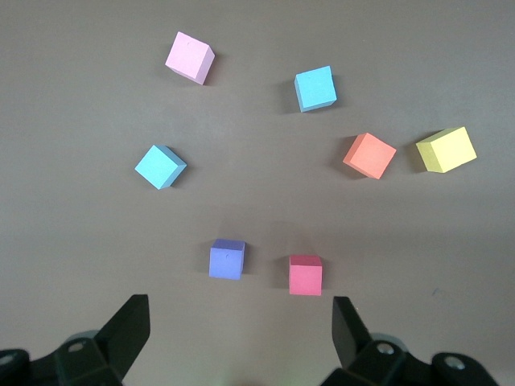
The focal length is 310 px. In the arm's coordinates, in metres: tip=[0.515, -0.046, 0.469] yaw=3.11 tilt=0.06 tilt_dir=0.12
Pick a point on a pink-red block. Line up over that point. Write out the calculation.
Pink-red block: at (304, 267)
Spot straight below the gripper: (268, 204)
Gap right in the picture: about 0.068 m
Gap up in the picture: about -0.114 m
Picture right, in the arm's axes = (cos(yaw), sin(yaw)) = (cos(3.11), sin(3.11)) = (-1.000, 0.032)
Picture up, in the arm's axes = (-sin(yaw), cos(yaw)) = (-0.032, -1.000)
Move = gap right * picture right + gap up * picture up = 0.068 * (-1.000, 0.032) + (-0.114) * (-0.032, -1.000) = (-0.064, 0.116) m
Goal = tip + move = (0.515, -0.046) + (-0.064, 0.116) = (0.451, 0.070) m
Length of the move = sqrt((-0.064)^2 + 0.116^2) = 0.132 m
Lined up already (within 0.02 m)? 0.132 >= 0.02, so no
